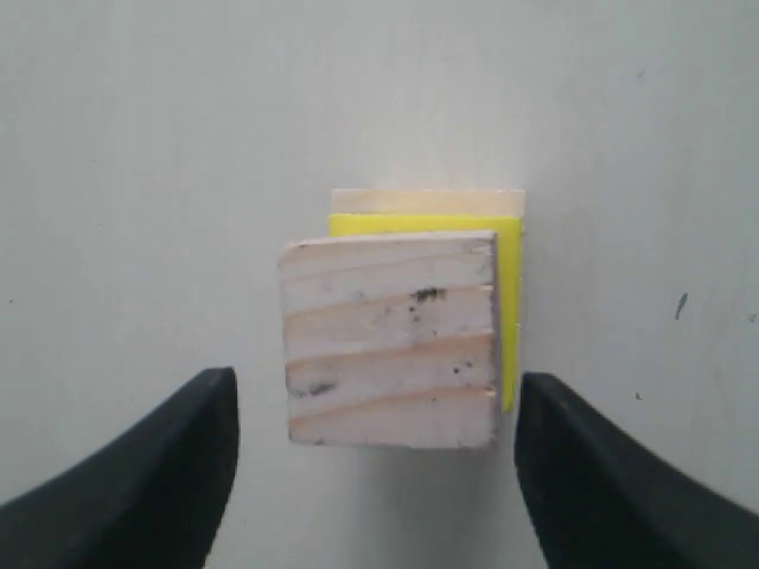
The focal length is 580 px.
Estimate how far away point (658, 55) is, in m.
0.289
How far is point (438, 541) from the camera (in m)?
0.331
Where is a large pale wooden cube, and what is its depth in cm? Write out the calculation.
Pixel: (391, 314)
Endpoints: (285, 344), (497, 338)
Size in the image = sqrt((497 - 285)^2 + (344 - 338)^2) = 212 px
Real size: about 5.1 cm
Distance from the camera = focal length * real size / size in the image = 580 * 5.1 / 212 = 14.0 cm
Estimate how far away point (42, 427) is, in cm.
38.4
